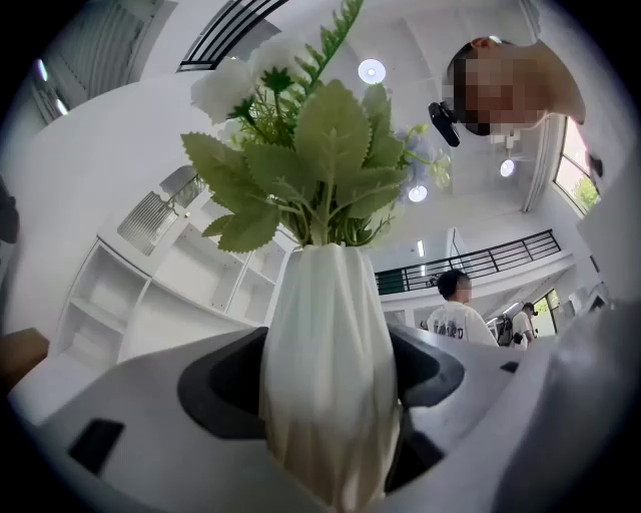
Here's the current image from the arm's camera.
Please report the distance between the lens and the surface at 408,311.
322.2 cm.
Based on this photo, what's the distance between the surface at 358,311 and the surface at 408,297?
390.5 cm.
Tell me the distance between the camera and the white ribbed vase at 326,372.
6.2 cm.
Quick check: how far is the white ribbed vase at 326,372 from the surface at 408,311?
397.9 cm.
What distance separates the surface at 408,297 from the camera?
327.4 cm.
